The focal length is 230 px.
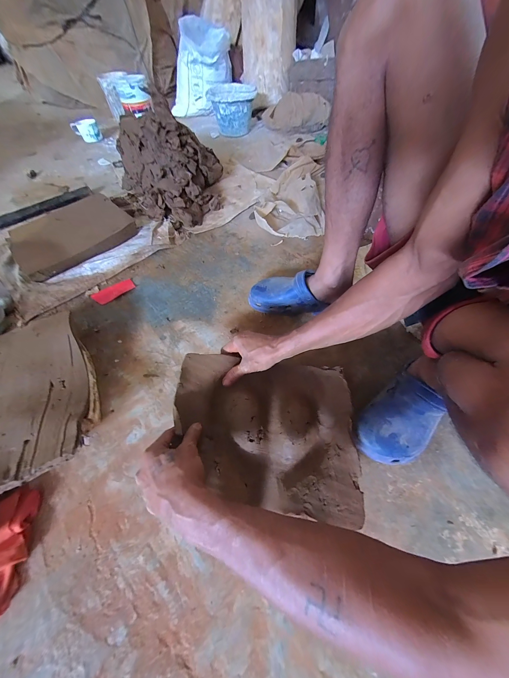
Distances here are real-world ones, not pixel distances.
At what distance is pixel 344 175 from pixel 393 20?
148 millimetres

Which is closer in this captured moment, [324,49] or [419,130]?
[419,130]

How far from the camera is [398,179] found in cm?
35.8

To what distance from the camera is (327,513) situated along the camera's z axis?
0.328 m

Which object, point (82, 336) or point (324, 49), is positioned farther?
point (324, 49)

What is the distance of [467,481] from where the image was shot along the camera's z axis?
40.7 cm

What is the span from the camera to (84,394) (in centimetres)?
43.7

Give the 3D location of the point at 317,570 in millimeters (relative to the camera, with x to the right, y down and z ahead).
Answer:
(55, 201, 200)

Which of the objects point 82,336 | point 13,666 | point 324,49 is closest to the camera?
point 13,666

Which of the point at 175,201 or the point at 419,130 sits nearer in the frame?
the point at 419,130

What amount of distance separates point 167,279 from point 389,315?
579mm

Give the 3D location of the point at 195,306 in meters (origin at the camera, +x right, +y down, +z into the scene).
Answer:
(-0.157, -0.086, 0.618)

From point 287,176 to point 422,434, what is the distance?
3.081ft

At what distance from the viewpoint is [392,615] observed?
0.563 feet

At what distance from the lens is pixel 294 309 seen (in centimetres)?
57.4

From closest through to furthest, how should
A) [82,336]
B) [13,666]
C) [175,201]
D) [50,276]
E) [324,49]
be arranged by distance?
[13,666] < [82,336] < [50,276] < [175,201] < [324,49]

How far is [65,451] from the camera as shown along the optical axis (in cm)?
35.9

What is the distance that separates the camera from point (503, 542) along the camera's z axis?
1.181 ft

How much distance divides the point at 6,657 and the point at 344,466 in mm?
513

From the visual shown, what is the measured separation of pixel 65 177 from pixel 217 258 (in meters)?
0.870

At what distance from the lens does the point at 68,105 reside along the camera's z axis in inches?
62.00

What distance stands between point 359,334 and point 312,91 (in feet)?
4.865

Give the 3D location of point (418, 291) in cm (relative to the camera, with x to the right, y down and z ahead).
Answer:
(22.8, -6.5, 32.0)
